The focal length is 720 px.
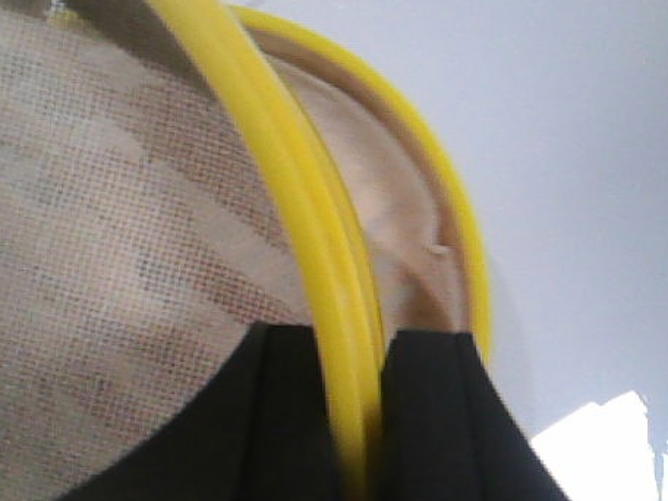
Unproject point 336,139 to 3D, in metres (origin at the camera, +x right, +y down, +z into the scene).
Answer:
(0.001, -0.037, 0.239)

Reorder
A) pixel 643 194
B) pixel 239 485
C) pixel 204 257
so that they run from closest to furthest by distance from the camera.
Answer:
pixel 239 485 → pixel 204 257 → pixel 643 194

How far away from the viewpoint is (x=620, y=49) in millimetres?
311

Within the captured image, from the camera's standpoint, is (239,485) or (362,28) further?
(362,28)

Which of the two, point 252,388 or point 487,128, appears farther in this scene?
point 487,128

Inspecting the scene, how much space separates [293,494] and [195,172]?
0.250 feet

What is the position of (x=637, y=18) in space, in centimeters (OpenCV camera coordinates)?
(13.6, -10.4, 31.4)

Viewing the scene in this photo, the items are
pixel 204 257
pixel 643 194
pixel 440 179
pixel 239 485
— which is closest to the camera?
pixel 239 485

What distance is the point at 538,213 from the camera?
29.6 cm

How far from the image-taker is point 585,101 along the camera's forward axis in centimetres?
30.6

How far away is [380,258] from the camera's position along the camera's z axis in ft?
0.743

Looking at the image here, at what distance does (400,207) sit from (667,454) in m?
0.153

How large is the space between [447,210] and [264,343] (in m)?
0.132

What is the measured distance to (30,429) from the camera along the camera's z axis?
14.6 centimetres

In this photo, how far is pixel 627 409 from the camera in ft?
0.933

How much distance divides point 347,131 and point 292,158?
148mm

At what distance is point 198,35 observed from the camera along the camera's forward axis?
0.316 ft

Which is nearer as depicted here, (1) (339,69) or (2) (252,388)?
(2) (252,388)

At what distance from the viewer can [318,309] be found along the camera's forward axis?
94 millimetres

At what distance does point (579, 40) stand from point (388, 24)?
85 millimetres

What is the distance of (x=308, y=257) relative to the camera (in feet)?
0.309

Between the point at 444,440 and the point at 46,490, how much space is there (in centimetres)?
9.5

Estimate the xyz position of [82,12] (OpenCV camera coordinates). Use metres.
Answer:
(-0.047, -0.045, 0.135)
